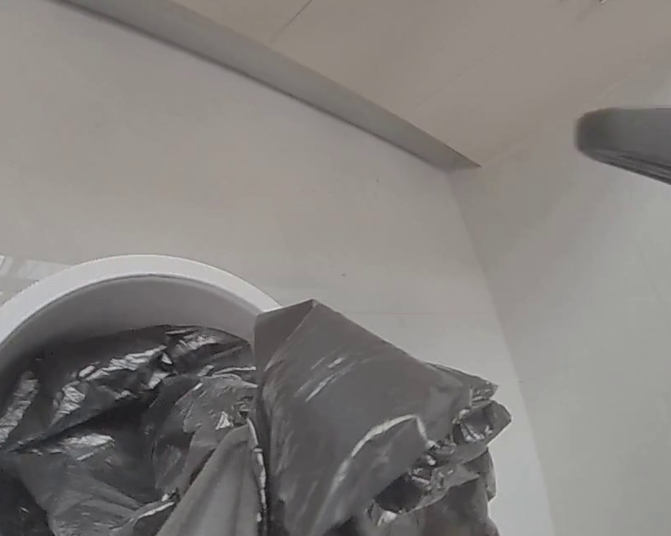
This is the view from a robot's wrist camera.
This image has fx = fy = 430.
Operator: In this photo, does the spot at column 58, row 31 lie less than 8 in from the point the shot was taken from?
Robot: no
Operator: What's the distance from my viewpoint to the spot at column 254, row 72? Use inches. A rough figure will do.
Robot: It's 30 in away.
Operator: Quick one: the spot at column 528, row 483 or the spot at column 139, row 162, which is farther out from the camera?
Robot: The spot at column 528, row 483 is deeper.
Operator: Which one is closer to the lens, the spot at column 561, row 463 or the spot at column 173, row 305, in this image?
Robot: The spot at column 173, row 305, by the look of it.
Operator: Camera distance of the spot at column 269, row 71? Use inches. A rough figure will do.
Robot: Roughly 30 in from the viewpoint.
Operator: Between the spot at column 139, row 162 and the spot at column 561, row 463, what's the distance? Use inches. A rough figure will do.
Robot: 45 in or so.
